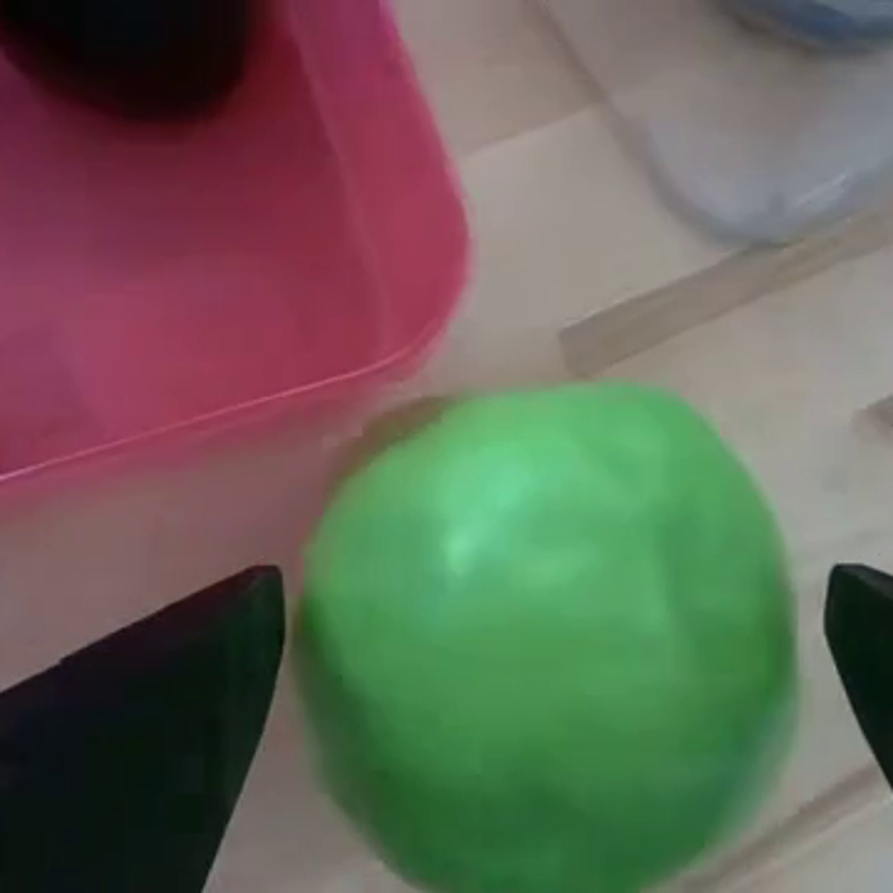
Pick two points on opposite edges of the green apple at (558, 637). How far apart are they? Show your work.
True size ≈ 7.1 cm
Edges: (293, 637), (795, 637)
Size in pixels = 795 − 293 = 502 px
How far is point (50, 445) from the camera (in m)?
0.162
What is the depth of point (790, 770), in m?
0.174
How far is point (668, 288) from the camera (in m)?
0.180
